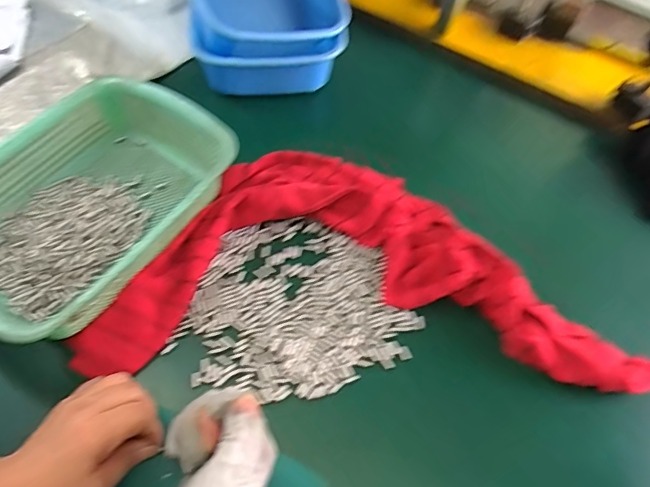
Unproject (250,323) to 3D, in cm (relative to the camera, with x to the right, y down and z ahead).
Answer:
(-7.6, 8.1, 48.5)

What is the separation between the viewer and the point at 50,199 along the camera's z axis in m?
0.521

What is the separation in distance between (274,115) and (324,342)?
37.3 centimetres

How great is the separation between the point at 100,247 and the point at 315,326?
9.34 inches

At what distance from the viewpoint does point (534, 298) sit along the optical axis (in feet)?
1.671

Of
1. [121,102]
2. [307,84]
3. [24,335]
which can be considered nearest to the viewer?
[24,335]

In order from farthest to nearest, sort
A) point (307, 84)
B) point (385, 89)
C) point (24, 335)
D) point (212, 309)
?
point (385, 89)
point (307, 84)
point (212, 309)
point (24, 335)

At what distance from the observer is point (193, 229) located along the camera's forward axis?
1.664 ft

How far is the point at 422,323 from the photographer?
50.2 centimetres

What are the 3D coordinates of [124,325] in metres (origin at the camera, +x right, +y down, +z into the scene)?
(-0.193, 0.079, 0.452)

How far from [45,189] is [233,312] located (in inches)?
10.51

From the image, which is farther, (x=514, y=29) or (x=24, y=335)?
(x=514, y=29)

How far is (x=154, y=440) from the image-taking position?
15.67 inches

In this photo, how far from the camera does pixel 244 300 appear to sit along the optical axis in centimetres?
49.9

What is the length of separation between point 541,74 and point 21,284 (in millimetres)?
749

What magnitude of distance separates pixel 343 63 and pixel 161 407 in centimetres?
51.8

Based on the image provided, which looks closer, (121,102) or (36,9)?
(121,102)

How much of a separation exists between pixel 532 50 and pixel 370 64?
23.9 cm

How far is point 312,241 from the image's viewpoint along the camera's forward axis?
548 millimetres

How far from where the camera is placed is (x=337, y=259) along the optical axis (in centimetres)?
53.7

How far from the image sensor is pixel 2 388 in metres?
0.426

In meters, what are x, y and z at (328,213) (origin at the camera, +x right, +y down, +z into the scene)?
(0.003, -0.034, 0.553)

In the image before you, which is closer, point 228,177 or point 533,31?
point 228,177
